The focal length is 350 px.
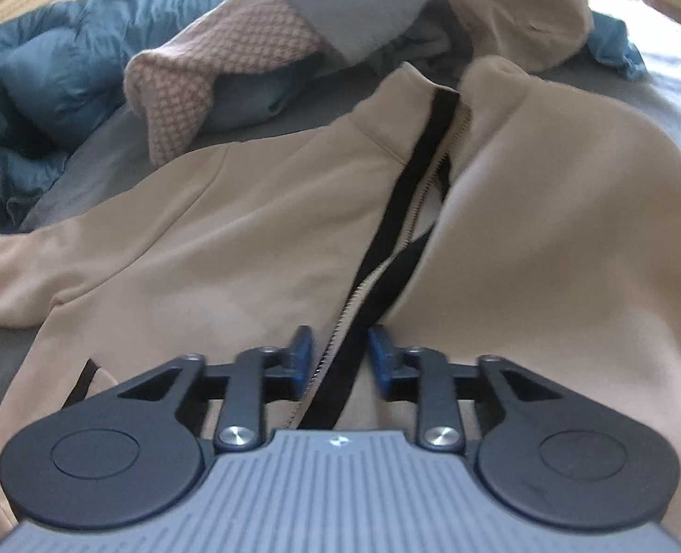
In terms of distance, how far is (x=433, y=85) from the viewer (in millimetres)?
196

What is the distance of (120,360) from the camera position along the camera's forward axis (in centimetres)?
18.6

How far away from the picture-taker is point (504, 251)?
5.71 inches

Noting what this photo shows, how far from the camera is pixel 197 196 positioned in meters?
0.264

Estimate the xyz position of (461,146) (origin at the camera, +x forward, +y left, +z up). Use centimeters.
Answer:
(18.6, -7.2, 7.7)

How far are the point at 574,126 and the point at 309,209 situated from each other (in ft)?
0.542

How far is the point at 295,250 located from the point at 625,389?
0.188 m

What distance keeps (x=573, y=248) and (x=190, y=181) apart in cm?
28.7

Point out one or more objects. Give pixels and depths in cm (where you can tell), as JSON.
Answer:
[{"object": "quilt", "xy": [30, 82]}, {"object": "jacket", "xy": [250, 225], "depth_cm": 21.6}]

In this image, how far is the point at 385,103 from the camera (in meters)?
0.219

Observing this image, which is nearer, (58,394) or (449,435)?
(449,435)

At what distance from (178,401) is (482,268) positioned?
12.8cm

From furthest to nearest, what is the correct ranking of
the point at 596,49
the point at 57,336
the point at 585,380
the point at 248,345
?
the point at 596,49 → the point at 57,336 → the point at 248,345 → the point at 585,380

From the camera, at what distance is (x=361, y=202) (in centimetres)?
20.6

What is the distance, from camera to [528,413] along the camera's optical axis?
6.4 cm

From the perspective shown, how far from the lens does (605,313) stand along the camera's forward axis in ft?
0.395

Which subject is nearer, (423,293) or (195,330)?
(423,293)

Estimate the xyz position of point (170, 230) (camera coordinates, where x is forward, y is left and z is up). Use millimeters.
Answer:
(248, 133, 35)
